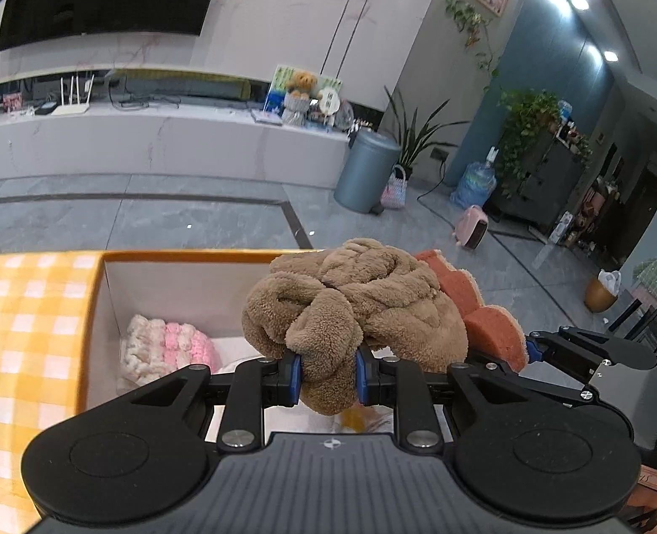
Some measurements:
Let me know the depth of pixel (x=398, y=34).
(a) 1040.7 centimeters
(b) 282.3 centimeters
(c) 147.0 centimeters
(d) 542.0 centimeters
c
Let me know the depth of pixel (x=384, y=400).
(a) 9.7 centimeters
(b) 6.7 centimeters
a
Let me know the depth of pixel (x=538, y=101).
(a) 367.3 centimeters
(b) 184.9 centimeters
b
